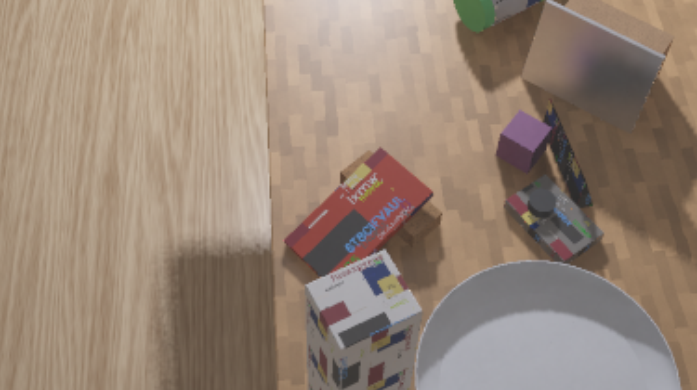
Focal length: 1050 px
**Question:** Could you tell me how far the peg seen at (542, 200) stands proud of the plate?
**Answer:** around 1.3 centimeters

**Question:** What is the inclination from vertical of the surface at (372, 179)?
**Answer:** around 76 deg

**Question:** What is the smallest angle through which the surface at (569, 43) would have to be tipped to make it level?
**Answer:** around 78 deg

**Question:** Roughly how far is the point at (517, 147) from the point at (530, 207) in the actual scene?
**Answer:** around 7.3 centimeters

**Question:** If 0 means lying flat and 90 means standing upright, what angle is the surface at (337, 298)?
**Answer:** around 0 deg

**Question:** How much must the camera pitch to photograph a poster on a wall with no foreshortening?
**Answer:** around 57 deg

